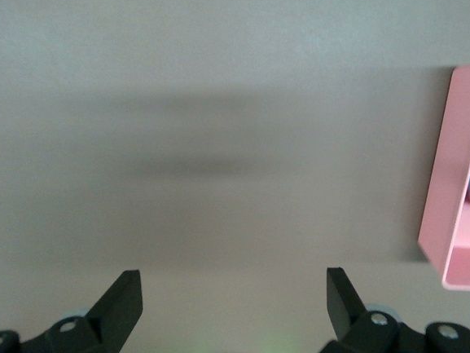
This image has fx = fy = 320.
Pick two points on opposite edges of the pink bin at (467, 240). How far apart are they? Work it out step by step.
Physical size ≈ 31.7 cm
Opposite edges: (466, 66), (466, 289)
Size in pixels = 289 − 66 = 223 px
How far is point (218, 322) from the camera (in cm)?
61.1
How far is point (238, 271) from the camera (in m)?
0.574
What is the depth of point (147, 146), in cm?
51.2
